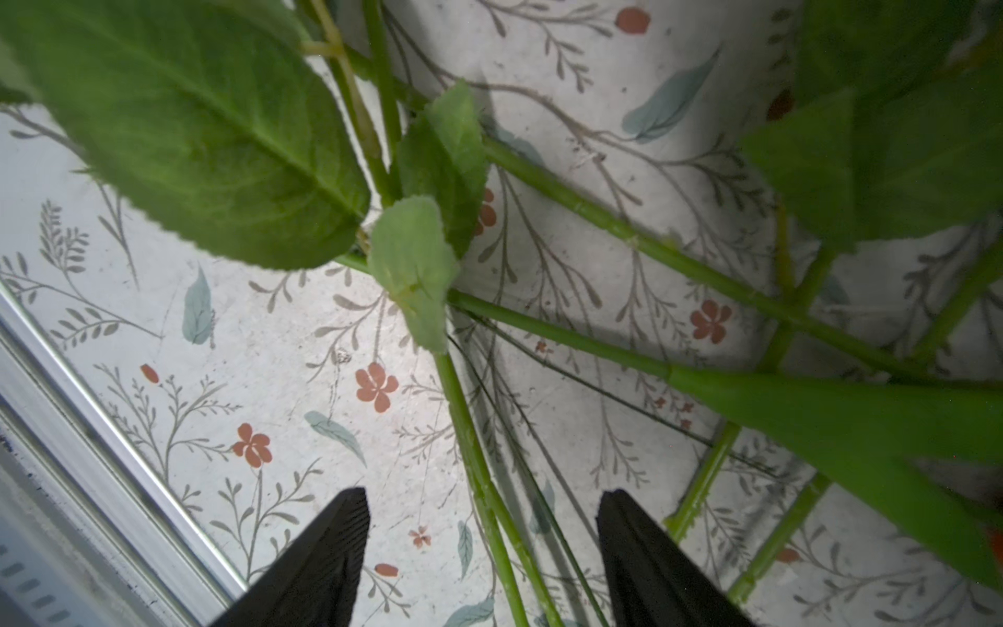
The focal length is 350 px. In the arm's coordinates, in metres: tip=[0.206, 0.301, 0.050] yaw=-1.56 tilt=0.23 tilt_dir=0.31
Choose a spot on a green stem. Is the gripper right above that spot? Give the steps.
Green stem: at (471, 434)
Where the gripper would land: (496, 417)
Offset right in the picture ≈ -0.009 m
Offset up in the picture ≈ -0.004 m
Picture right, in the arm's axes = (cos(yaw), sin(yaw)) = (cos(-1.56), sin(-1.56)) = (0.011, -1.000)
Picture up, in the arm's axes = (-sin(yaw), cos(yaw)) = (1.000, 0.011)
Move = offset right × picture right + offset up × picture up = -0.009 × (0.011, -1.000) + (-0.004) × (1.000, 0.011) = (-0.004, 0.009) m
Goal = tip + move = (0.206, 0.301) + (-0.004, 0.009) = (0.202, 0.310) m
Distance to move = √((-0.004)² + 0.009²) = 0.010 m
Lined up (within 0.02 m)? 0.010 < 0.02, so yes
